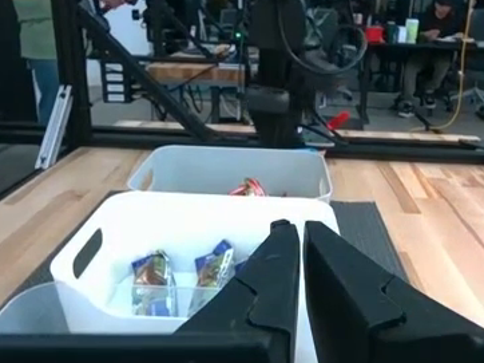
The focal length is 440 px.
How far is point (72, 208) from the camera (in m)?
0.538
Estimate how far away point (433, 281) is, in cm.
41.7
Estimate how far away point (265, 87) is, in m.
0.514
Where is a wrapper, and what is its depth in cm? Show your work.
Pixel: (155, 295)
Edge pixels: (134, 283), (174, 283)
Size in the image = 174 - 134 = 40 px
True size ≈ 3.4 cm
Depth = focal length * true size / size in the image = 440 * 3.4 / 40 = 37.4 cm
